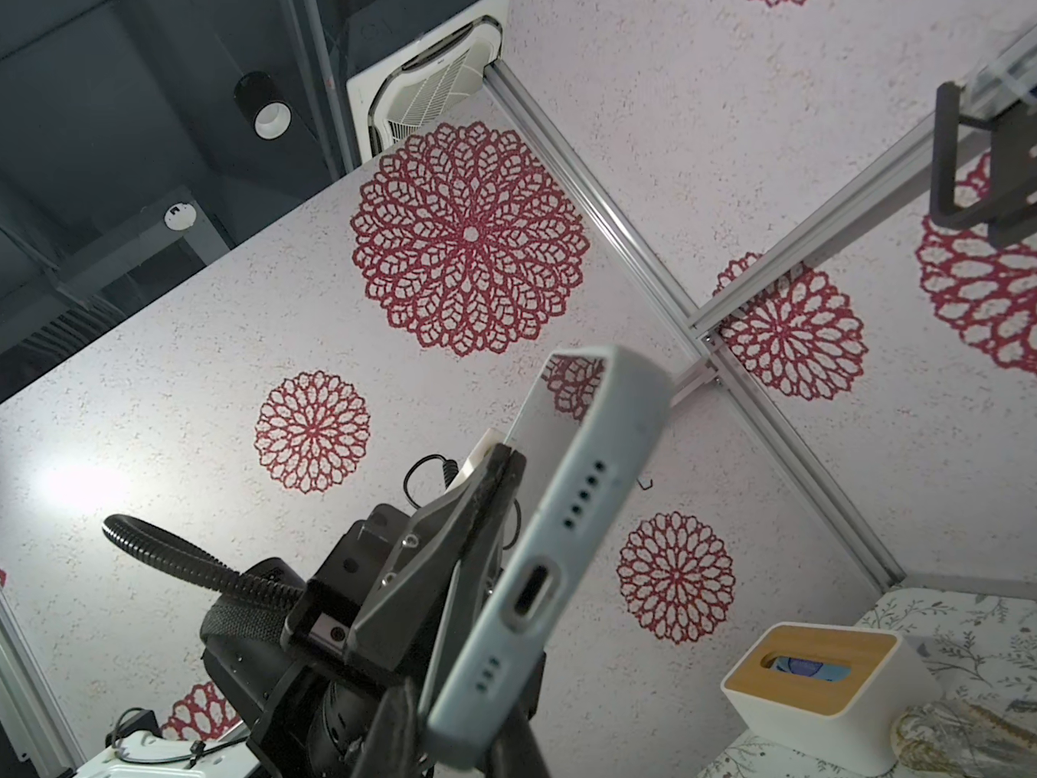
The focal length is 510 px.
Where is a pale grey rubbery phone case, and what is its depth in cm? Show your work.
Pixel: (614, 442)
Edge pixels: (482, 755), (623, 348)
Size in the image = √((623 - 482)² + (755 - 348)²) = 431 px
Real size ≈ 6.3 cm
Depth = focal length × real size / size in the image = 510 × 6.3 / 431 = 7.5 cm
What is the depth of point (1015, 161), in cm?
34.2
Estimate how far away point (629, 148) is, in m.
0.72
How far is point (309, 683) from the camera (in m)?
0.26
